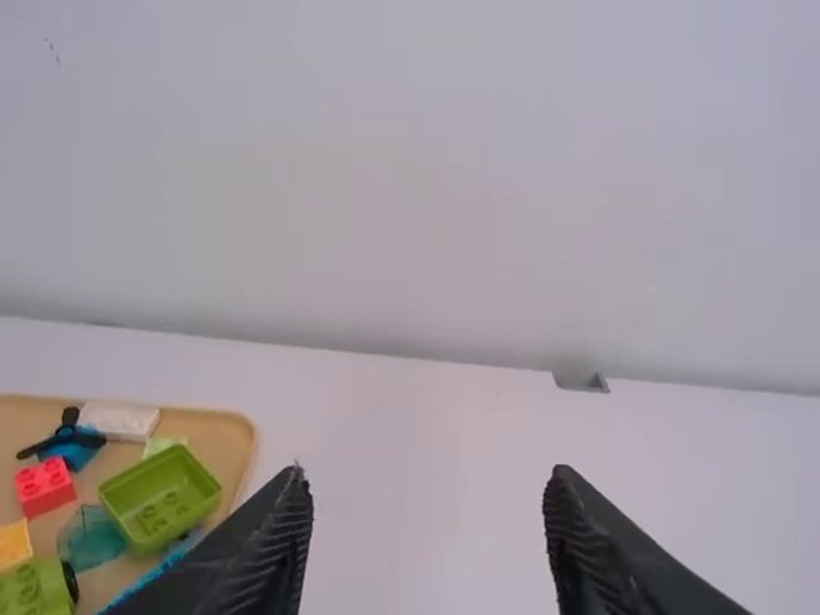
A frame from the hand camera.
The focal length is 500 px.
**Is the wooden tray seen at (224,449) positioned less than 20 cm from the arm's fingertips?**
no

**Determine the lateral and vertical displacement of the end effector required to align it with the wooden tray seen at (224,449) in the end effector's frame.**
17.6 cm to the left, then 23.3 cm down

